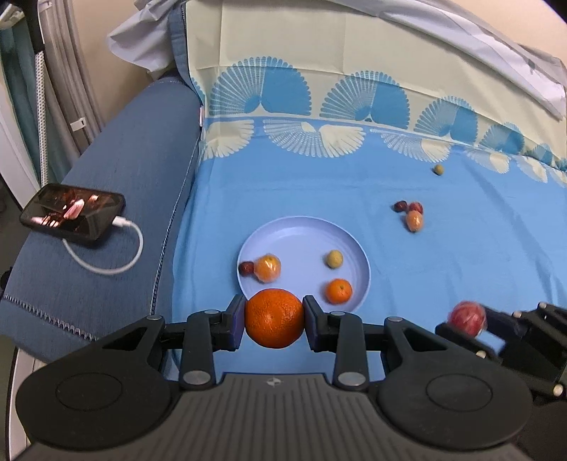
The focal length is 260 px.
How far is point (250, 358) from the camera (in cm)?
31.8
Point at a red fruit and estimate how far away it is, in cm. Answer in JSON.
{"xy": [467, 316], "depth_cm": 14.6}
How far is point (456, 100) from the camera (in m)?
0.599
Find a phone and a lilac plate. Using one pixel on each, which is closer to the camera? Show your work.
Phone: pixel (77, 215), depth ≈ 24.6 cm
Lilac plate: pixel (302, 240), depth ≈ 43.6 cm
Comparison: 24.6 < 43.6
Closer: phone
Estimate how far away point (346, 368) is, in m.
0.065
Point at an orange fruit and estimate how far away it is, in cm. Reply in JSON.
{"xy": [274, 312], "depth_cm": 12.6}
